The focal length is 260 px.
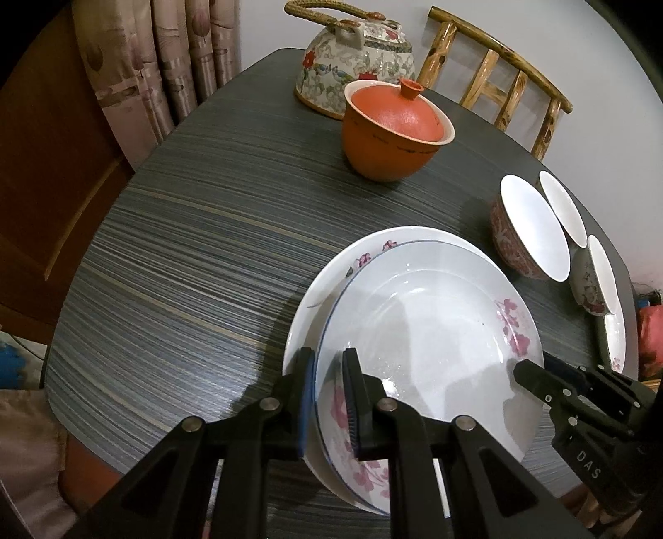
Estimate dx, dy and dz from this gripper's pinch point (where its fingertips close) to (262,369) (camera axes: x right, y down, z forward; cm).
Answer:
(-3.8, 1.5, 1.2)

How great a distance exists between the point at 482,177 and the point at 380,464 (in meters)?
0.316

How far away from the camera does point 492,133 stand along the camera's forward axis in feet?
1.031

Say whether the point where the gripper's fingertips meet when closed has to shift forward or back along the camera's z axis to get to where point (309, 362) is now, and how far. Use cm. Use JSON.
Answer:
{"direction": "back", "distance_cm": 2.6}

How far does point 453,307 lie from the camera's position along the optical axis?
160 mm

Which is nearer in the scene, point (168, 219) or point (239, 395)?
point (239, 395)

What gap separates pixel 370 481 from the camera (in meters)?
0.098

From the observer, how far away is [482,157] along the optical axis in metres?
0.270

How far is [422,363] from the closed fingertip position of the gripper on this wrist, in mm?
63

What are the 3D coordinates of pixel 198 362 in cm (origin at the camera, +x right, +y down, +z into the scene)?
(-7.8, 4.6, 13.6)

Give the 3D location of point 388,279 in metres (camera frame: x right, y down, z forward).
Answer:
(0.036, -0.004, 0.147)

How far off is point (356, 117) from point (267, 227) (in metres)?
0.099

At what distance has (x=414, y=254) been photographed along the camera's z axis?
149mm

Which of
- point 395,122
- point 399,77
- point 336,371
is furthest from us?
point 399,77

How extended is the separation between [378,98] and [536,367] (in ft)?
0.703

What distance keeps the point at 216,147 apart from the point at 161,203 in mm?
73

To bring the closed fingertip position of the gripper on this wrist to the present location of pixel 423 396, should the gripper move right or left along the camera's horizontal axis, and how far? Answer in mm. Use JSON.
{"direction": "right", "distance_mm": 60}

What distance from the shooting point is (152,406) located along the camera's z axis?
0.120m

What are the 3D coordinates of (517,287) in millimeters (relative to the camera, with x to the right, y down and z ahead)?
(192, 1, 204)

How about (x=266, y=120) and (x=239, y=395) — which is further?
(x=266, y=120)

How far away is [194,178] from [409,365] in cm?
21.4

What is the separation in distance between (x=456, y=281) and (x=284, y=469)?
0.167 m

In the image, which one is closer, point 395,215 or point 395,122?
point 395,122

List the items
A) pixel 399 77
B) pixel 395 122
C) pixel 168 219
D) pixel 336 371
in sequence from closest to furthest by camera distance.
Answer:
pixel 336 371 < pixel 395 122 < pixel 168 219 < pixel 399 77

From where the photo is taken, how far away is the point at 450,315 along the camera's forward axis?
158 mm

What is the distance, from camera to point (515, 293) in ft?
0.500

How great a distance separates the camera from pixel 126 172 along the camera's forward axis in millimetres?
566
